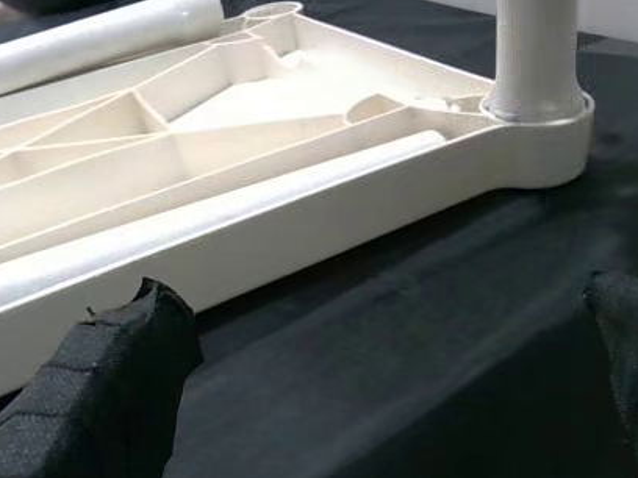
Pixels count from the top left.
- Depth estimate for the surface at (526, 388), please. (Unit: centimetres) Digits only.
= 21.7
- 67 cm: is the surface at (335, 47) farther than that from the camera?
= No.
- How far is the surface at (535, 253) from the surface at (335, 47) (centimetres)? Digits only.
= 27.6
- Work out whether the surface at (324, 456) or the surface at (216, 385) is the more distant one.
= surface at (216, 385)
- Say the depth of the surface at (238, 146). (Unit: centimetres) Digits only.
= 34.0
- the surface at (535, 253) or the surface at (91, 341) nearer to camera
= surface at (91, 341)
